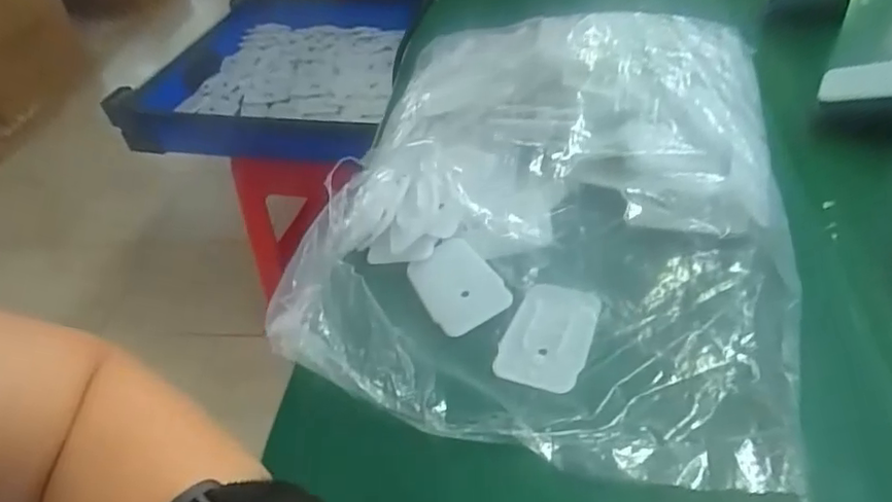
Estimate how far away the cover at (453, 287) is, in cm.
37.4
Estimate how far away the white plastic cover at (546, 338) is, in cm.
34.6
